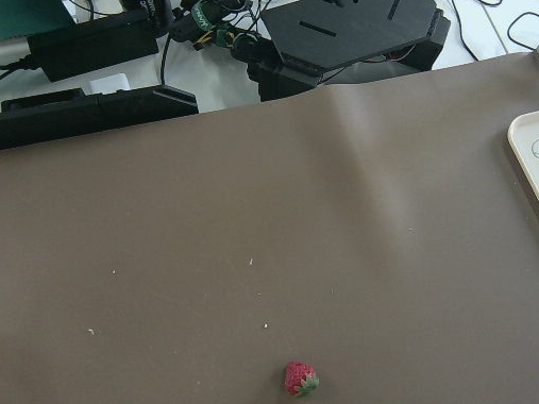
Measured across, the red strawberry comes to 1.3 inches.
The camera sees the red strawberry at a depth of 18.9 inches.
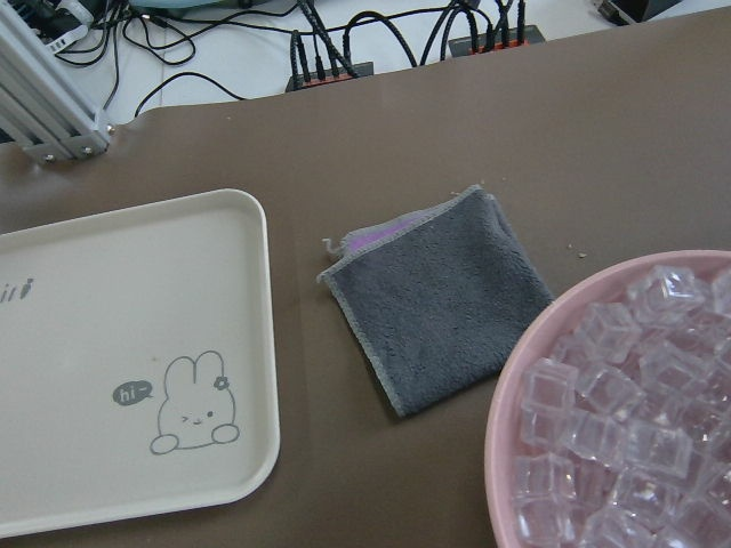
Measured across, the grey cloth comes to 4.9 inches.
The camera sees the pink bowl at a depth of 10.1 inches.
